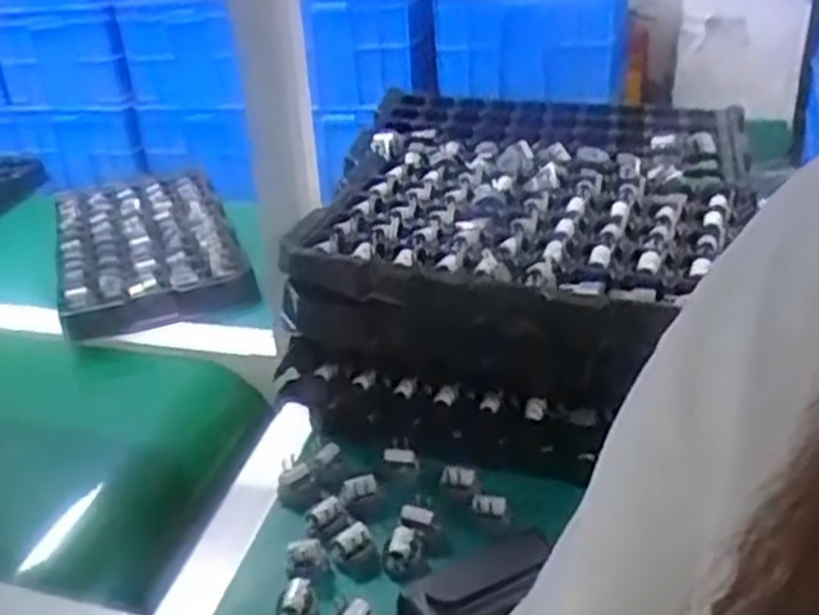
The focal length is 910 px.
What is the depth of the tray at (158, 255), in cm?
106.6
